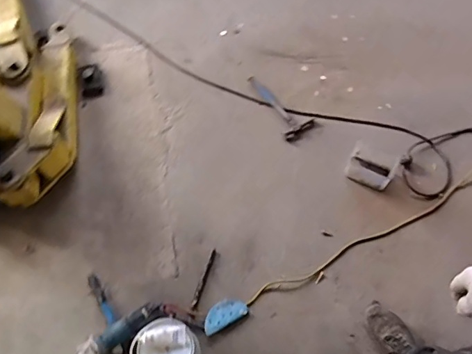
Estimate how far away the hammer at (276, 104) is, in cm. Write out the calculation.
Edge pixels: (247, 79), (314, 127)
True span parallel to the image plane ≈ 28.2 cm
Span in the image = √((314 - 247)² + (127 - 79)²) = 82 px
Focal length ≈ 450 px
Depth = focal length · true span / span in the image = 450 · 28.2 / 82 = 154.8 cm
